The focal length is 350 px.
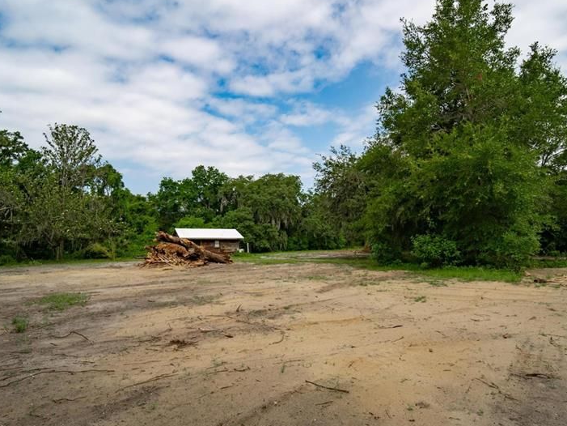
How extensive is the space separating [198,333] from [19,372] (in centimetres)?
243

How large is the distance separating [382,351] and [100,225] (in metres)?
31.8

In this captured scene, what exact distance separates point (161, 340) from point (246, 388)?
253cm

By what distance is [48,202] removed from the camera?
2830 cm

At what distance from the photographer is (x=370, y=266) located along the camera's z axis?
61.0 ft

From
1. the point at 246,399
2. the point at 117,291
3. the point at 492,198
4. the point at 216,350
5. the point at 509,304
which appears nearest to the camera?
the point at 246,399

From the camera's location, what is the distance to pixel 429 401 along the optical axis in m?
3.30

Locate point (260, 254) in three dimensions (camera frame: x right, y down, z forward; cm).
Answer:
(-250, 473, 3894)

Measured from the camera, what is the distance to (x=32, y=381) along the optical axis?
4205 mm

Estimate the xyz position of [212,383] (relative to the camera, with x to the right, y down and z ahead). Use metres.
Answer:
(-0.79, 1.92, 3.90)

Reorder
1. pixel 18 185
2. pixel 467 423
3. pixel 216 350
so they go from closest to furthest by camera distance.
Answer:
pixel 467 423
pixel 216 350
pixel 18 185

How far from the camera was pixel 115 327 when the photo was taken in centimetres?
668

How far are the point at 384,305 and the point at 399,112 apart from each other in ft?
45.1

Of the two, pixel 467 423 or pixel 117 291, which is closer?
pixel 467 423

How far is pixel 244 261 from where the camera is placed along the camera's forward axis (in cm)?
2686

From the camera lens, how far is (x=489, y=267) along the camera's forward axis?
46.9ft

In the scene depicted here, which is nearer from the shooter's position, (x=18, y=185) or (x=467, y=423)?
(x=467, y=423)

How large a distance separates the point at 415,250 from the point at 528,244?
463 centimetres

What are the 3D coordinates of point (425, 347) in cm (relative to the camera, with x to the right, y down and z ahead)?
(211, 198, 498)

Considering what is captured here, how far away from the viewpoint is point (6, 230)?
100ft

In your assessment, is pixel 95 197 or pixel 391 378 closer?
pixel 391 378

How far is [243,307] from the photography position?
8214 mm

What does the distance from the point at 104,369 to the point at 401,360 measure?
150 inches
